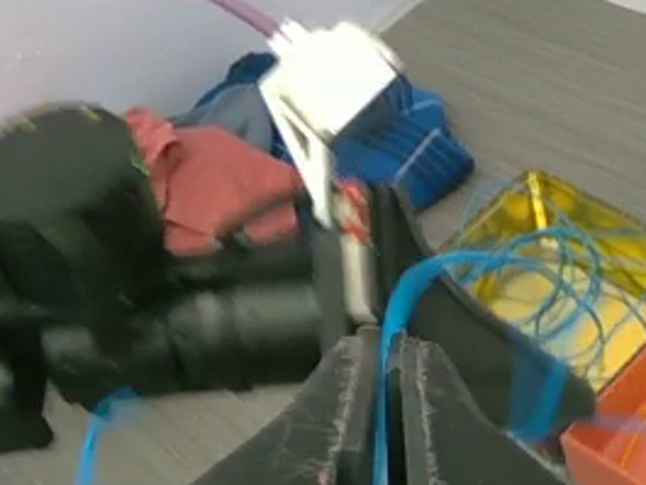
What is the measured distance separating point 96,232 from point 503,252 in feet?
1.532

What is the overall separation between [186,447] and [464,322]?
0.408m

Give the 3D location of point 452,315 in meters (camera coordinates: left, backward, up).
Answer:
(-0.050, -0.363, -0.028)

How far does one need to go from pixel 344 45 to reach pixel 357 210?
63 millimetres

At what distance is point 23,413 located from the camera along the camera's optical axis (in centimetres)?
36.0

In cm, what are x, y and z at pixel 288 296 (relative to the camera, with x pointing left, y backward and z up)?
(1.2, -35.3, -2.0)

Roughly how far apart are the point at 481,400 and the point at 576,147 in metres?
0.479

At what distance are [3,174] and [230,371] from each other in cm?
10.8

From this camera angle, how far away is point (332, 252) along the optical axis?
0.345m

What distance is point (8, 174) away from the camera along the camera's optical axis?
1.051ft

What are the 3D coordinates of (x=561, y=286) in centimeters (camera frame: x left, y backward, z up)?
(-18.0, -70.5, -3.3)

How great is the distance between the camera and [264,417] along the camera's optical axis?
0.716 meters

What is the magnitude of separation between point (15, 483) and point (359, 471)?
717mm

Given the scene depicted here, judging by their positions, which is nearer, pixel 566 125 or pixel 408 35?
pixel 566 125

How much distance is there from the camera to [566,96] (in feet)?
2.753

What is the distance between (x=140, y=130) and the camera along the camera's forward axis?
75.7 cm

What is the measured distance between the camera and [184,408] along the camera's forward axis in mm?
746

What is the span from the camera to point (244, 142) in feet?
2.602

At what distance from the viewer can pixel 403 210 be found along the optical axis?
0.355 meters

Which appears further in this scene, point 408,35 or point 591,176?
point 408,35
